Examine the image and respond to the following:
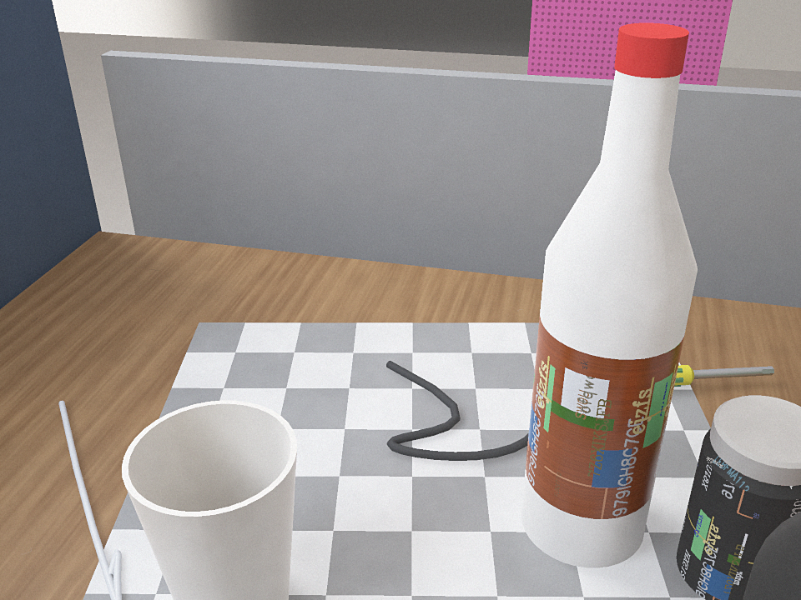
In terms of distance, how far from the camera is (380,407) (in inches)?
24.31

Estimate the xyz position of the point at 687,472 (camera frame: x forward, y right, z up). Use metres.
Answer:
(0.556, 0.193, -0.116)

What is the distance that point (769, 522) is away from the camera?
41.5 cm

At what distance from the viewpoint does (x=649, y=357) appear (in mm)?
411

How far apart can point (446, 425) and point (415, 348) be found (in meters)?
0.11

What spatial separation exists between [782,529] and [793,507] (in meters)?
0.24

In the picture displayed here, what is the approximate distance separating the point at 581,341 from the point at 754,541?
139 mm

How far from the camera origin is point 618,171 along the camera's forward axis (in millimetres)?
386

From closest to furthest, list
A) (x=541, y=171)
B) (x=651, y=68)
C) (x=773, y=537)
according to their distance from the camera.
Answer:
(x=773, y=537) → (x=651, y=68) → (x=541, y=171)

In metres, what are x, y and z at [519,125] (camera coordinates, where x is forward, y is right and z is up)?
(0.800, 0.116, 0.170)

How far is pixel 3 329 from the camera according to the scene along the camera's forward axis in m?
0.72

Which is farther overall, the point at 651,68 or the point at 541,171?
the point at 541,171

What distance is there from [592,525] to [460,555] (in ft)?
0.27

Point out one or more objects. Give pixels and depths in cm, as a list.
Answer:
- bottle (612, 322): 40.0 cm

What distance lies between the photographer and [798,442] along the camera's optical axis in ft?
1.35

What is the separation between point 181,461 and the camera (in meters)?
0.45

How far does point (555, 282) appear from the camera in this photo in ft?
1.36

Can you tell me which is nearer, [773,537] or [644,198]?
[773,537]
